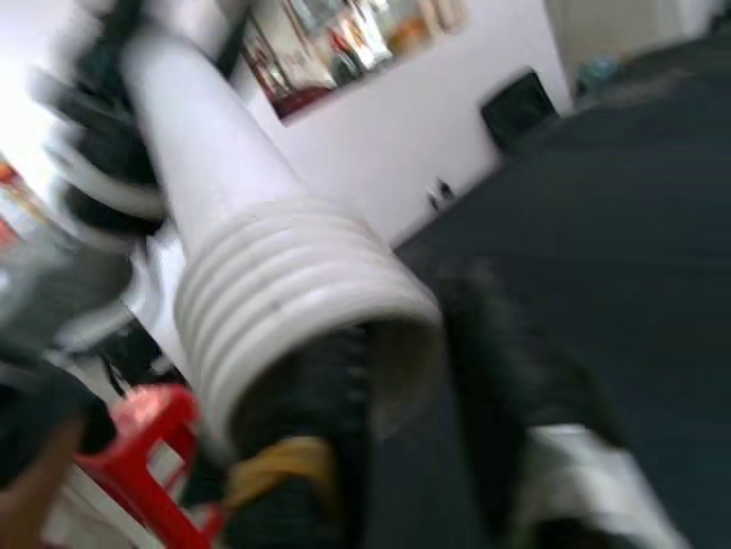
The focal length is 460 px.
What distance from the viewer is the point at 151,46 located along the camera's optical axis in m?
0.20

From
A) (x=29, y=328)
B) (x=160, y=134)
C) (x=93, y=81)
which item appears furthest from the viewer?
(x=29, y=328)

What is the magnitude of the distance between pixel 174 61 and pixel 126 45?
4.6cm

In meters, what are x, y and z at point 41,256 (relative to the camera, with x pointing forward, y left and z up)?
(0.268, 0.189, 0.006)

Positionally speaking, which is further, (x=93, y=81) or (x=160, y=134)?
(x=93, y=81)

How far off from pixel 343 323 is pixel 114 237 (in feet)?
0.72

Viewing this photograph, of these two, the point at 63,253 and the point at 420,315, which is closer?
the point at 420,315

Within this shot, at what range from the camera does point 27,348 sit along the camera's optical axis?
310 mm

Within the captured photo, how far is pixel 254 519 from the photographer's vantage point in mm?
64

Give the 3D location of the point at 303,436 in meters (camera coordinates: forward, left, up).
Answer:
(0.069, 0.009, -0.026)

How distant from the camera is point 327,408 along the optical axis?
0.228ft

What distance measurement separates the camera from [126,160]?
21.4cm

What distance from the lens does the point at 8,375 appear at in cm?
32.9

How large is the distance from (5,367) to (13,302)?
0.08 m

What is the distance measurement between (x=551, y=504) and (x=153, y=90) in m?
0.18

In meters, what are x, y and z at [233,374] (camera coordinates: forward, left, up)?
(0.071, 0.020, -0.017)

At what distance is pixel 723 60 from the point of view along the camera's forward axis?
0.70 metres

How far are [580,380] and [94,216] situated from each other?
24.0 centimetres

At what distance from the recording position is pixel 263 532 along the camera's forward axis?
6.2 cm

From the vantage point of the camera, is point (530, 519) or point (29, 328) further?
point (29, 328)

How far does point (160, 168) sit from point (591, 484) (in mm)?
134

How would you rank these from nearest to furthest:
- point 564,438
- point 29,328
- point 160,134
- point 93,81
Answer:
point 564,438 < point 160,134 < point 93,81 < point 29,328

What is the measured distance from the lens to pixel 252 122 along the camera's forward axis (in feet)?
0.48
